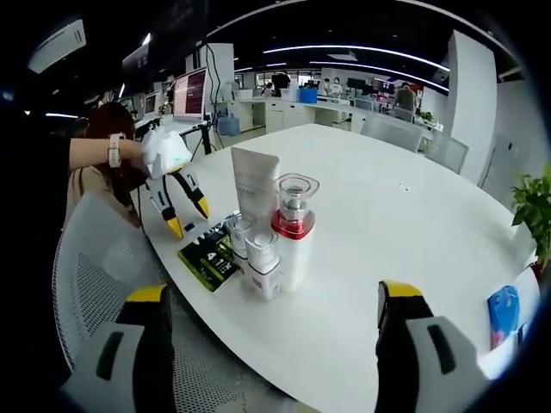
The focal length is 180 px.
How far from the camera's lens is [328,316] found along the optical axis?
0.668ft

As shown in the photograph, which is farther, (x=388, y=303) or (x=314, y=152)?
(x=314, y=152)

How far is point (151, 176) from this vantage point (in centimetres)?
23.7

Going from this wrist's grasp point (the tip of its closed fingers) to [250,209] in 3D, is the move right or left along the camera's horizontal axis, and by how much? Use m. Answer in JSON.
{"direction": "left", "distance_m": 0.037}

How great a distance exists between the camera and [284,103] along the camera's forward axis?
8.588 ft

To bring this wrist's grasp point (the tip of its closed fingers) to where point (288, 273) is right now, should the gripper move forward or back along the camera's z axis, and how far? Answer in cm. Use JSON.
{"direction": "forward", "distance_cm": 7.4}

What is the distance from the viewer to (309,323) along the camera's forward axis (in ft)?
0.646

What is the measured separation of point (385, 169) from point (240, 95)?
367.5 centimetres

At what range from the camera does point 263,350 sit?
0.169 meters

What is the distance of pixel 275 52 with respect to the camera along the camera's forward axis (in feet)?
13.829

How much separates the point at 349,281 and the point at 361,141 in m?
0.832

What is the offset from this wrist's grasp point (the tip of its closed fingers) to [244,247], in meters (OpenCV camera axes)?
(-0.042, -0.012, 0.056)

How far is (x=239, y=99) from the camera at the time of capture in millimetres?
3331

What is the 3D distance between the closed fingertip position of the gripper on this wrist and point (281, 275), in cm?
8.3

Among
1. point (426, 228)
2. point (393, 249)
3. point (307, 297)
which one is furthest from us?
point (426, 228)

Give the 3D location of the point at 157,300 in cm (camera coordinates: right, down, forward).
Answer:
(-6.4, 5.2, 7.5)

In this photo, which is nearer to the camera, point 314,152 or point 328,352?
point 328,352

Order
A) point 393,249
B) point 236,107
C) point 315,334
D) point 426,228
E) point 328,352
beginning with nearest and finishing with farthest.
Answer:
point 328,352
point 315,334
point 393,249
point 426,228
point 236,107

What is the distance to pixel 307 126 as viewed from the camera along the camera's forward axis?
1.083m

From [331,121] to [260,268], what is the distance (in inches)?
157.18

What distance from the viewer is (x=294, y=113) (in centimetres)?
259.9

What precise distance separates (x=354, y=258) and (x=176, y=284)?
300 millimetres

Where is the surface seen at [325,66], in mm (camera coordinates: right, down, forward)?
(1618, -4359, 4278)

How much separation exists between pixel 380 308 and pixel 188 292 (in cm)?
25.6

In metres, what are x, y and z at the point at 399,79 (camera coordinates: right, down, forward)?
(3.576, -3.620, 3.294)

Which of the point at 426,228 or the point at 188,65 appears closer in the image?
the point at 426,228

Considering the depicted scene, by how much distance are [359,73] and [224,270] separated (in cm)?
589.3
